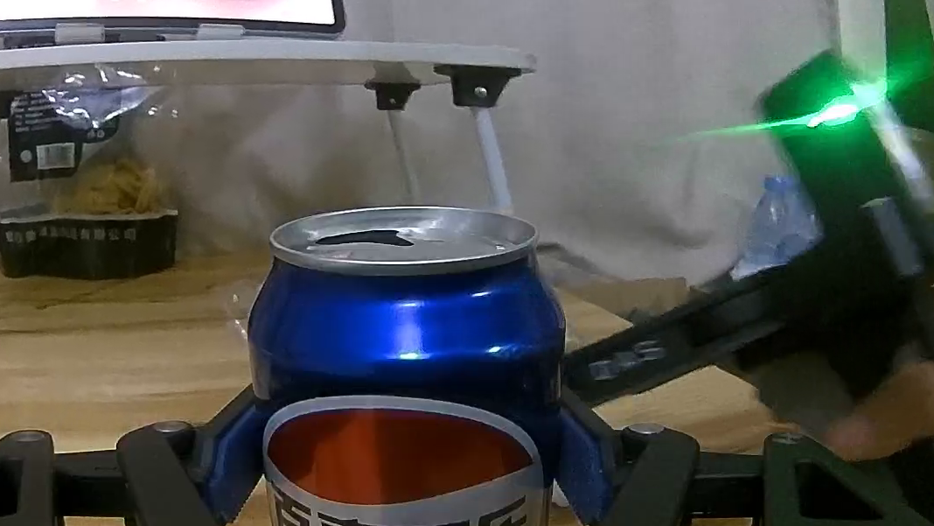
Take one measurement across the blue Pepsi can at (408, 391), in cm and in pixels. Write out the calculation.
Physical span: about 5.3 cm
Edge pixels: (254, 391), (558, 391)
Span in pixels = 558 - 254 = 304 px
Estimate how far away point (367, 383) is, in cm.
9.9
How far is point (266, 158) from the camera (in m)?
0.751
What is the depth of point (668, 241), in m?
0.834
